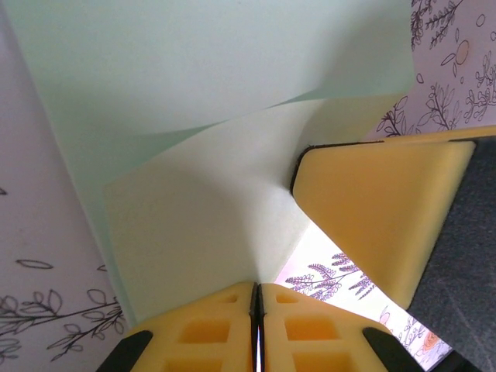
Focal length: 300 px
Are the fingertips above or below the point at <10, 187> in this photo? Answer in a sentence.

The fingertips appear below the point at <10, 187> in the photo.

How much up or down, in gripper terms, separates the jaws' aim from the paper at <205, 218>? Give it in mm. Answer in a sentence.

I'd say 32mm up.

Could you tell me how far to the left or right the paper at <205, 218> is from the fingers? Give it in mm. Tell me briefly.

Maybe 13mm to the left.

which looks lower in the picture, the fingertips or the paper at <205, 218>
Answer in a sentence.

In the picture, the fingertips appear lower than the paper at <205, 218>.

